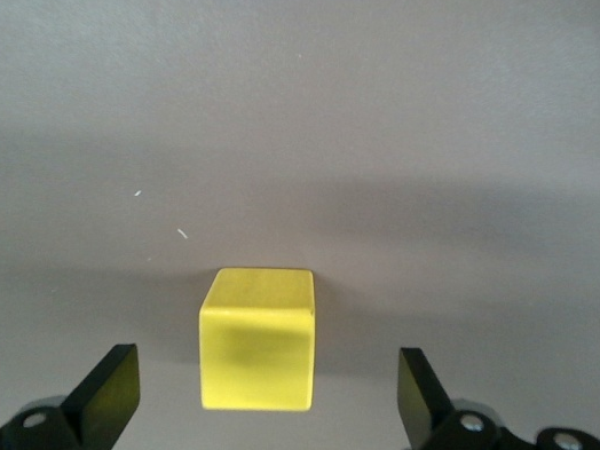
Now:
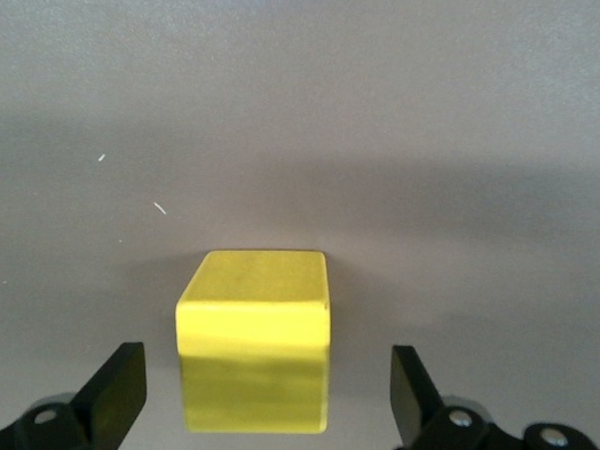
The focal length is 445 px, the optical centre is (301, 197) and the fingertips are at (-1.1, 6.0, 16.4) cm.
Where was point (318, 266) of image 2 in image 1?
[307, 281]
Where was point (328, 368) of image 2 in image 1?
[313, 360]
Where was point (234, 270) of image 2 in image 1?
[242, 284]
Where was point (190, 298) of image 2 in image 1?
[210, 304]
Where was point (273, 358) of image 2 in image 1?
[271, 352]
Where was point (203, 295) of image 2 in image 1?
[219, 303]
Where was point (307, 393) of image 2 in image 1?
[296, 379]
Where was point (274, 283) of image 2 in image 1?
[273, 294]
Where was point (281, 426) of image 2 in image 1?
[276, 405]
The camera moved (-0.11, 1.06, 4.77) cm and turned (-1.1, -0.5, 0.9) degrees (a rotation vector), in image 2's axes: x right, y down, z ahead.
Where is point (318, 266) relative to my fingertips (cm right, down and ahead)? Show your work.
Match in image 1: (307, 281)
Lens distortion: small
With the camera's turn undone = (307, 281) rotated by (1.1, 0.5, -0.9) degrees = (312, 272)
Disparity in x = 312 - 318 = -6 px, too small to triangulate
Depth by eye ≈ 17.1 cm
Right of the camera = (x - centre x) · depth / focal length = (318 - 301) · 17.1 / 445 = 0.7 cm
Down from the camera = (y - centre y) · depth / focal length = (266 - 197) · 17.1 / 445 = 2.7 cm
From the fingertips = (right, down, depth) - fingertips = (0.7, 2.7, 17.1) - (-1.1, 6.0, 16.4) = (1.8, -3.3, 0.7) cm
Between the fingers? no
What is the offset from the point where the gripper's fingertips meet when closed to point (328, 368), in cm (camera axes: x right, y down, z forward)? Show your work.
Match in image 1: (313, 360)
Lens distortion: small
With the camera's turn undone = (313, 360) rotated by (1.1, 0.5, -0.9) degrees = (319, 350)
Disparity in y = 350 - 368 = -18 px
Pixels from centre = 350 - 197 = 153 px
Depth = (focal length · move down - pixels from centre · move ahead) / disparity = (445 · 1.06 - 153 · 4.77) / (-18) = (471.7 - 729.81) / (-18) = -258.11 / (-18) = 14.3 cm
Right of the camera = (x - centre x) · depth / focal length = (328 - 301) · 14.3 / 445 = 0.9 cm
Down from the camera = (y - centre y) · depth / focal length = (368 - 197) · 14.3 / 445 = 5.5 cm
From the fingertips = (right, down, depth) - fingertips = (0.9, 5.5, 14.3) - (-1.1, 6.0, 16.4) = (2.0, -0.5, -2.1) cm
Between the fingers? yes
